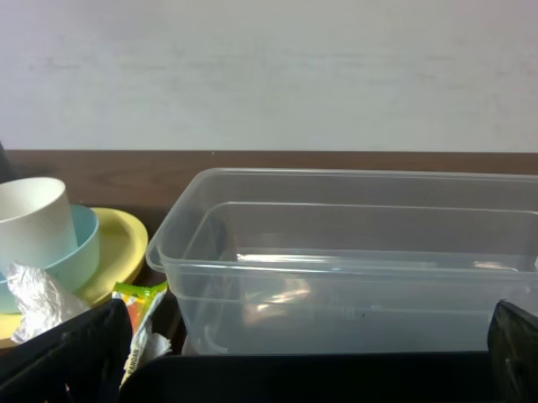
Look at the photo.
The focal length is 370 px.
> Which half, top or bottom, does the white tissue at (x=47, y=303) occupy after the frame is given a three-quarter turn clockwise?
bottom
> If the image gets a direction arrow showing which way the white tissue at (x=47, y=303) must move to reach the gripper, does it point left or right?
right
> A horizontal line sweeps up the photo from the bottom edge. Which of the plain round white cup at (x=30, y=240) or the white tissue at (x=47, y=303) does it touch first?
the white tissue
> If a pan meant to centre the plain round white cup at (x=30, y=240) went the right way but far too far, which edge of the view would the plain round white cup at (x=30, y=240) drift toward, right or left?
right
